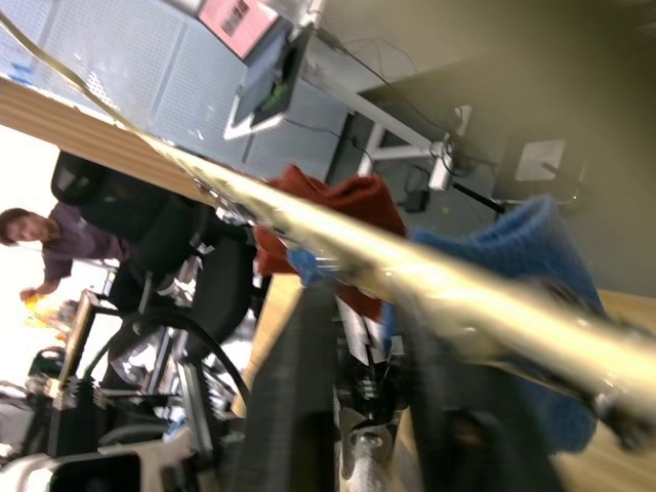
Prompt: What is the distance between the camera and pixel [623, 358]?
Response: Approximately 0.07 metres.

Prompt: Would pixel [232, 31] be farther from the viewpoint than pixel [614, 339]? Return a boolean.
Response: True

Prompt: Next: depth of pixel [185, 81] minus depth of pixel [260, 40].
Response: Approximately 0.27 metres.

